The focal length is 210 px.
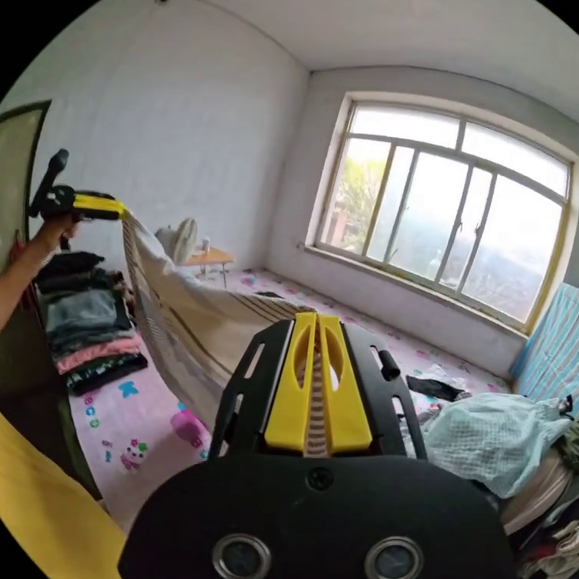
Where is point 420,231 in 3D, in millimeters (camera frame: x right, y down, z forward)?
(1330, -631, 1929)

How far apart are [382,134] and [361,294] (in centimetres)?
190.3

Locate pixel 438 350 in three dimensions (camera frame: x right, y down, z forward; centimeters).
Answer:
(144.1, 56.9, 170.3)

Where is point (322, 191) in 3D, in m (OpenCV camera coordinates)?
(0.369, -1.196, 2.448)

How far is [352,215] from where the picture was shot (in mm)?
2401

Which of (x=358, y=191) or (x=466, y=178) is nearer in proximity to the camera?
(x=466, y=178)

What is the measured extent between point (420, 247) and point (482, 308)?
0.89 meters

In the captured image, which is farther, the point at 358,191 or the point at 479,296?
the point at 358,191

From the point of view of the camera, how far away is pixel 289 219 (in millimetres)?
2707

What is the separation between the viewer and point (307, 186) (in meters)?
2.47

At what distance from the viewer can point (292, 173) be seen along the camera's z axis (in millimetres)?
2563

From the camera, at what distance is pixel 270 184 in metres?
2.60

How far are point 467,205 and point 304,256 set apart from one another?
1919 millimetres

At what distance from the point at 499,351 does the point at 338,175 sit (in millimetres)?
2639

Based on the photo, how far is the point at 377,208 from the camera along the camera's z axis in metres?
2.19

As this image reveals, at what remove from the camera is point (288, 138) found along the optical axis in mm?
2426

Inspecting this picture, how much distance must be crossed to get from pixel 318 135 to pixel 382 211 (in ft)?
4.03

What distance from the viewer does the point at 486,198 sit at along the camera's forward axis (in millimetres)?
1422

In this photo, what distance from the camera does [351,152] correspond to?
2.27 m

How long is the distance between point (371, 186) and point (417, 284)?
47.99 inches

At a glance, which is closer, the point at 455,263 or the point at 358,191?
the point at 455,263
